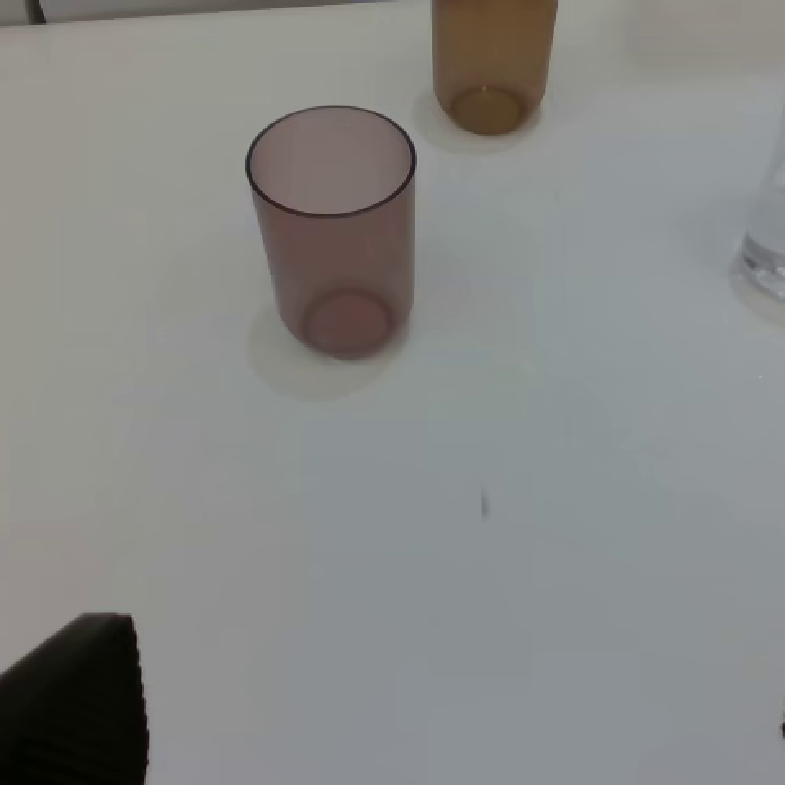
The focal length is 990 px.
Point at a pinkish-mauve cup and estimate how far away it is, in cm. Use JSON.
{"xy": [336, 229], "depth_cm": 37.6}
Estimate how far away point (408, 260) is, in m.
0.414
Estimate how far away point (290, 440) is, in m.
0.412
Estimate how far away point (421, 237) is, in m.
0.492
